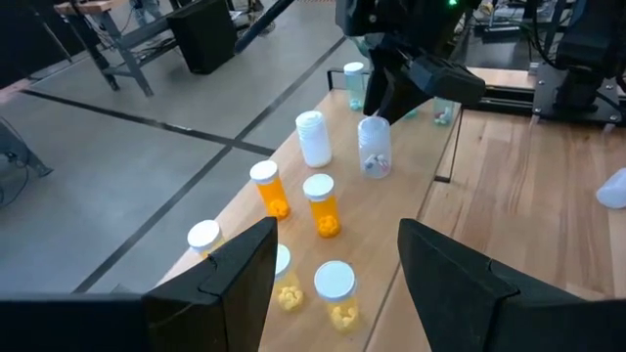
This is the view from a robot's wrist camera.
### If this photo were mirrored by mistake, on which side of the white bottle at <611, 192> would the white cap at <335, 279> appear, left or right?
right

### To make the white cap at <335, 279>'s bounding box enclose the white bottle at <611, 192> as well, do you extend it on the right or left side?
right

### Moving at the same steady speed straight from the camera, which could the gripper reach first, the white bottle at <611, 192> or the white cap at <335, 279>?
the white cap

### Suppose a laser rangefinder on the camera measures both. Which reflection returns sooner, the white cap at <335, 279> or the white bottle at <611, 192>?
the white cap

